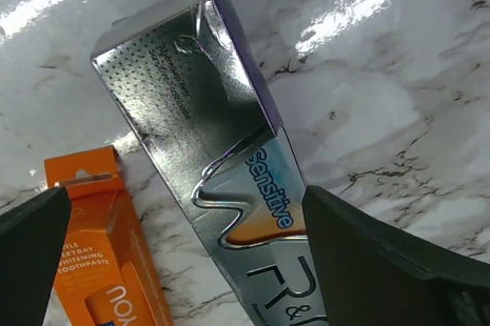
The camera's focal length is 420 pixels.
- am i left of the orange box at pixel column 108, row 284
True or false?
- false
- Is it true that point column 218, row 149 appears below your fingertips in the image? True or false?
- false
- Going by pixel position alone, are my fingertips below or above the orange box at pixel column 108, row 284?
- above
